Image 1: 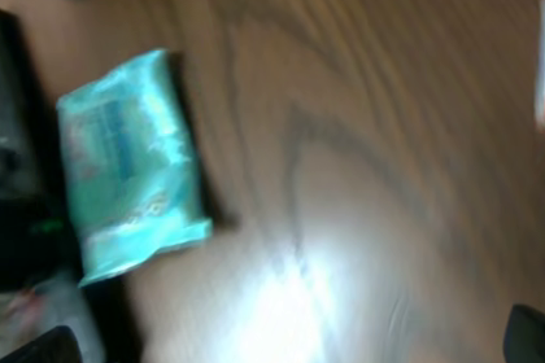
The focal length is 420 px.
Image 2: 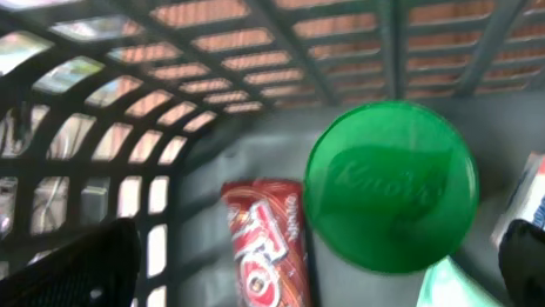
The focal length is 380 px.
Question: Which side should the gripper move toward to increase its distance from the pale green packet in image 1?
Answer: right

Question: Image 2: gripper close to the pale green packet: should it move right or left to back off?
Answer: left

